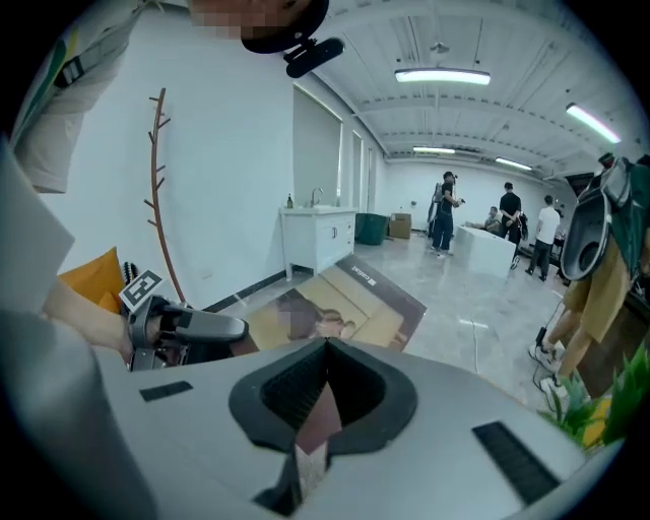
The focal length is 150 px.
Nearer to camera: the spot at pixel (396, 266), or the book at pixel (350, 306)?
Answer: The book at pixel (350, 306)
